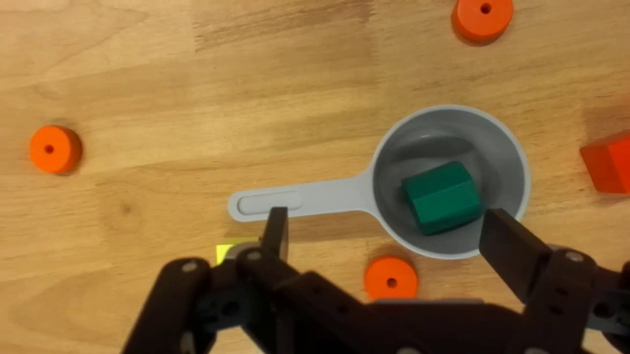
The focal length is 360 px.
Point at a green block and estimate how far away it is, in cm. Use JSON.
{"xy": [442, 196], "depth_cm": 21.8}
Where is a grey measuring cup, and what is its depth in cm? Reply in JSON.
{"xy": [320, 198], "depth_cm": 20.8}
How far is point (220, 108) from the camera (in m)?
0.273
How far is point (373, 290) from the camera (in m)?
0.255
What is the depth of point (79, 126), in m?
0.286
